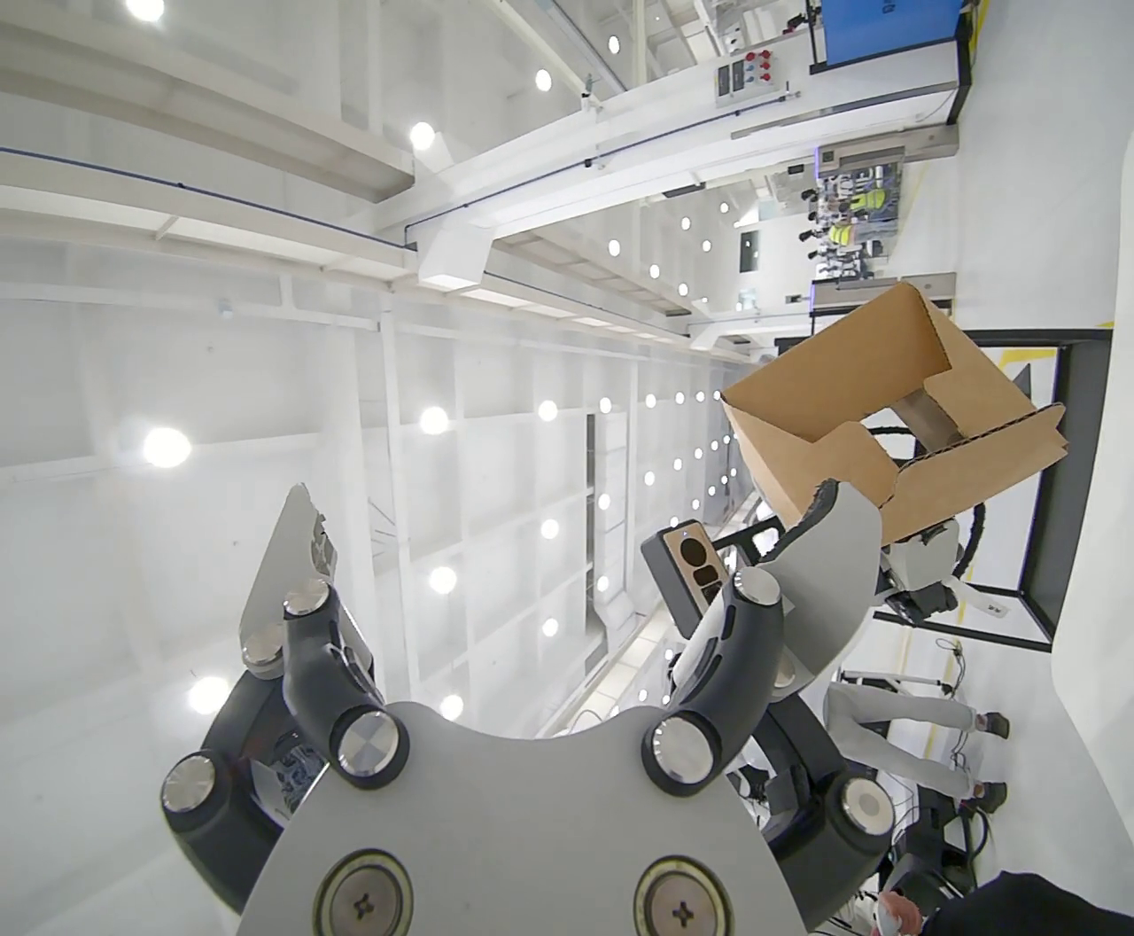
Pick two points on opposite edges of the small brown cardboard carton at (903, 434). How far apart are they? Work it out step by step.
True span ≈ 8.2 cm
Opposite edges: (835, 323), (952, 515)
Span in the image = √((952 − 835)² + (515 − 323)²) = 225 px
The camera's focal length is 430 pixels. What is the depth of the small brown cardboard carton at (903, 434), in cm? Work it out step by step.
Depth = focal length × true span / span in the image = 430 × 8.2 / 225 = 15.7 cm
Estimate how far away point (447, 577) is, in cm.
408.6
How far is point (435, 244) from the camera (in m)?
3.346
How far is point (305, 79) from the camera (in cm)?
265.9
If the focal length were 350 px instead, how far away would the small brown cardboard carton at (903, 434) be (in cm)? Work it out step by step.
Depth = focal length × true span / span in the image = 350 × 8.2 / 225 = 12.8 cm
